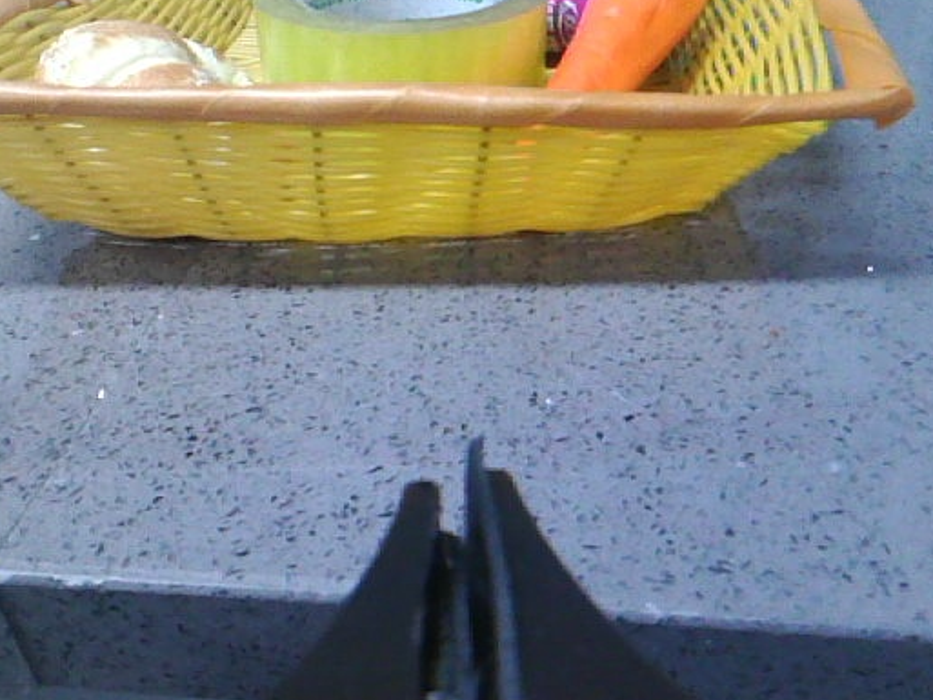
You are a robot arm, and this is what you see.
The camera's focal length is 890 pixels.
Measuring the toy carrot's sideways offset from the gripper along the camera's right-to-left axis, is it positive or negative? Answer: negative
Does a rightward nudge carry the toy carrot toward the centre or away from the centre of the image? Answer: away from the centre
